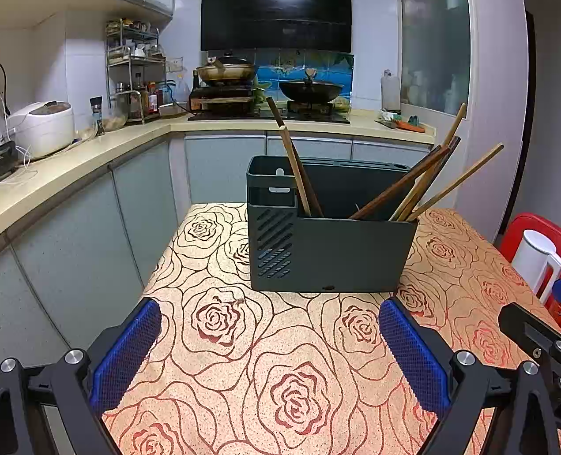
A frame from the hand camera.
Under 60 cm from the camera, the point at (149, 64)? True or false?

false

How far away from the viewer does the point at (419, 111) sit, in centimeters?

approx. 116.3 cm

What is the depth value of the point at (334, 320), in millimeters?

approx. 315 mm

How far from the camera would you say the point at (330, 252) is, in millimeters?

approx. 324 mm

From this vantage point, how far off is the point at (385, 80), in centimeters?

approx. 134.3 cm

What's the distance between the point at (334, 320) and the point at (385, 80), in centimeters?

approx. 152.4 cm

